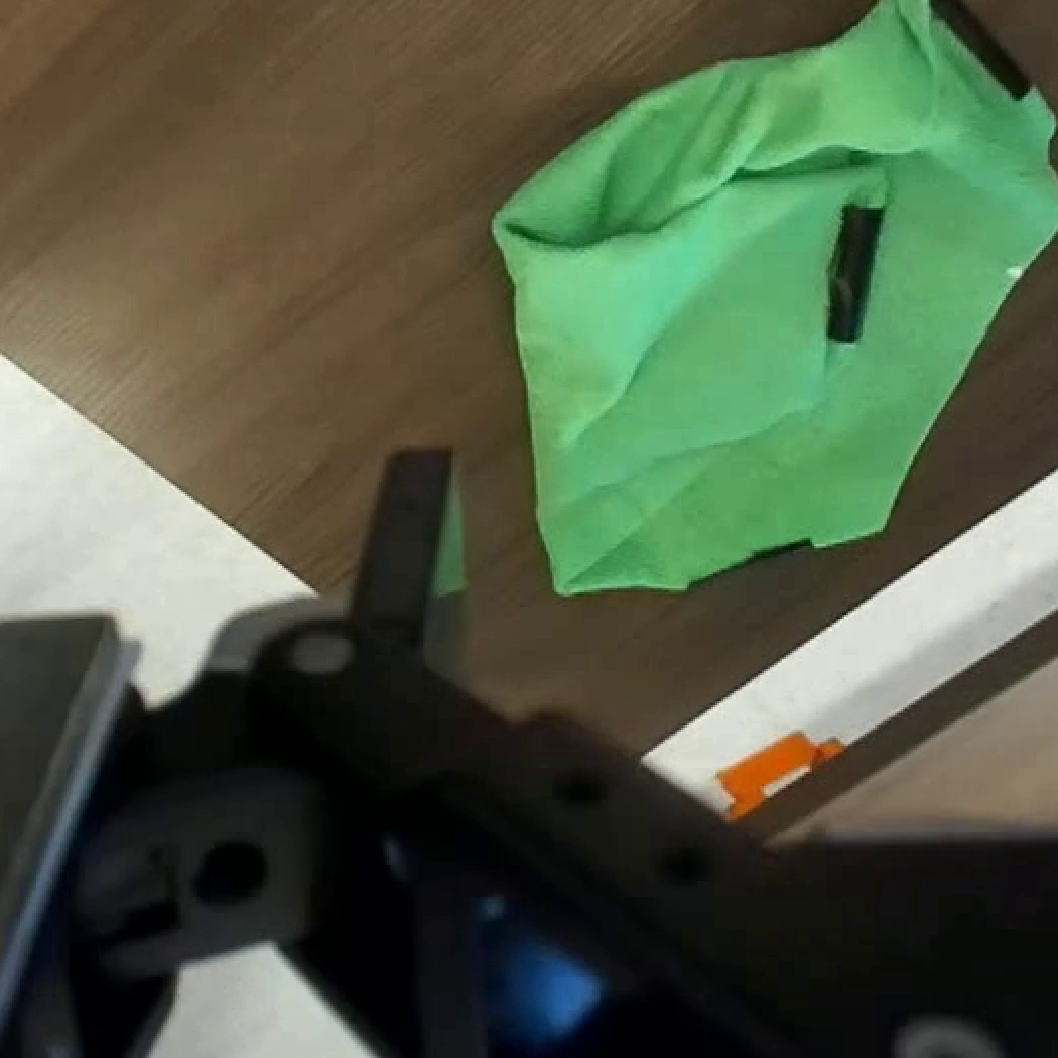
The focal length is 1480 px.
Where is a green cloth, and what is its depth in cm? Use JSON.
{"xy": [728, 426], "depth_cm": 51.4}
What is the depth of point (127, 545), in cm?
140.7
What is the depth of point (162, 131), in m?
0.467
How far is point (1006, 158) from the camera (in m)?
0.457
